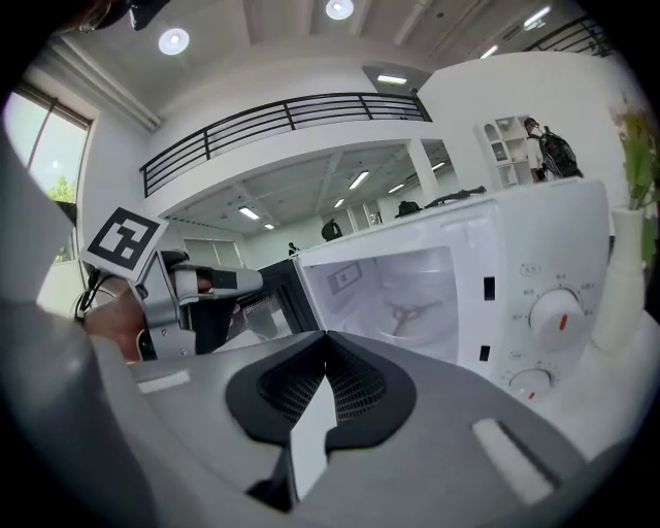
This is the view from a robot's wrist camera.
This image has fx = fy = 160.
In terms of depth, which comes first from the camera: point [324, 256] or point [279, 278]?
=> Pretty sure it's point [324, 256].
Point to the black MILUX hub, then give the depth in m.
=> I don't see the black MILUX hub anywhere in the frame.
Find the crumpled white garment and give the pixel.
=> The camera can't see the crumpled white garment from here.
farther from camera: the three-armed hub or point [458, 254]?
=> It would be the three-armed hub.
